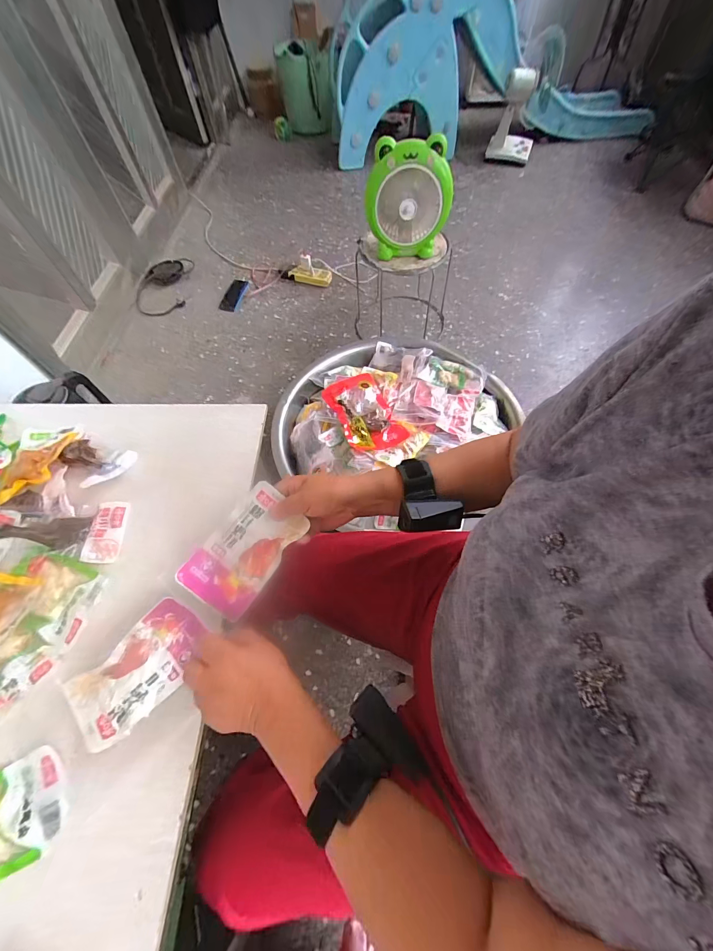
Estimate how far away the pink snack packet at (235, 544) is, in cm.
38.2
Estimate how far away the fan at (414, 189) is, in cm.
94.1
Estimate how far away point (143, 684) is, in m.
0.340
